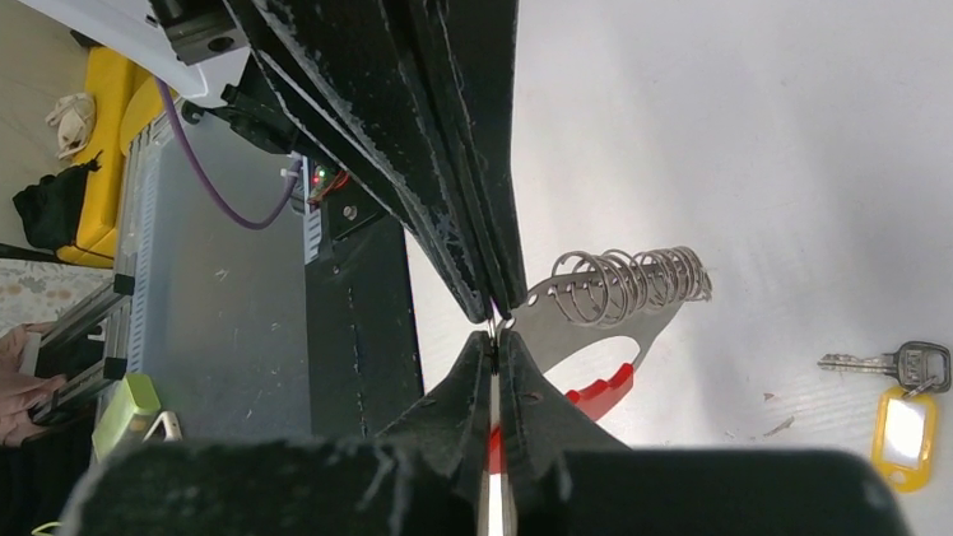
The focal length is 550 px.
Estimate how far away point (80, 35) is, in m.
2.652
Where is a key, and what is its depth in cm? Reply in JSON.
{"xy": [919, 364], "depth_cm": 25.6}
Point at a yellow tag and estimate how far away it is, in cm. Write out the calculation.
Position in the image: (907, 418)
Edges: (897, 489), (909, 399)
Span in the image = sqrt((909 - 897)^2 + (489 - 399)^2) = 91 px
Real span ≈ 4.2 cm
Distance from the camera = focal length * real span / span in the image = 550 * 4.2 / 91 = 25.4 cm
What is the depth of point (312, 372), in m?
0.508
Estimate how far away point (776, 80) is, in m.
0.331
